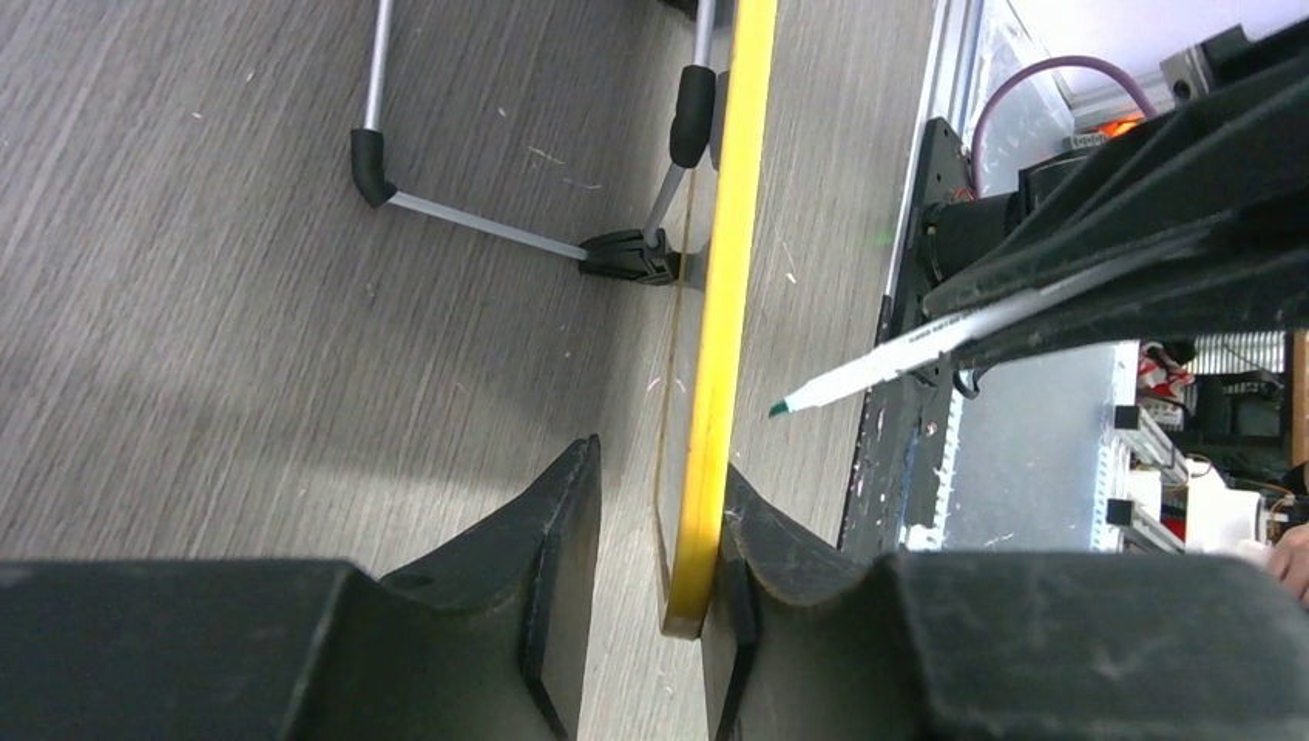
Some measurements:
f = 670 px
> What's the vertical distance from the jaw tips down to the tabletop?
128 millimeters.
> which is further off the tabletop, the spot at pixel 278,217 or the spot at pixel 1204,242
The spot at pixel 1204,242.
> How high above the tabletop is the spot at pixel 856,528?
0 millimeters.
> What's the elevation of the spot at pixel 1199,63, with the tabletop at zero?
206 millimeters.
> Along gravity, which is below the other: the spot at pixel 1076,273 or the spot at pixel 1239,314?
The spot at pixel 1076,273.
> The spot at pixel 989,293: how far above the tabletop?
166 millimeters.
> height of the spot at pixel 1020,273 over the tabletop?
174 millimeters.
